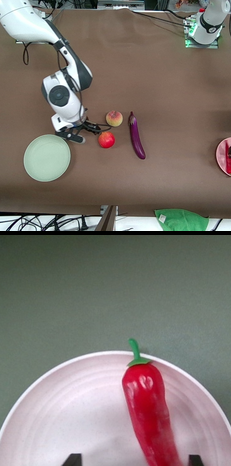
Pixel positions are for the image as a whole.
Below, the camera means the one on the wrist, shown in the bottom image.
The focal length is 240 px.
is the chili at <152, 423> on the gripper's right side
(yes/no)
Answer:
yes
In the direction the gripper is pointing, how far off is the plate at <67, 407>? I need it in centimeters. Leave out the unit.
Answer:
5.2
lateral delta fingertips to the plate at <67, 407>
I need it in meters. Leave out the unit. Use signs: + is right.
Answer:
-0.063
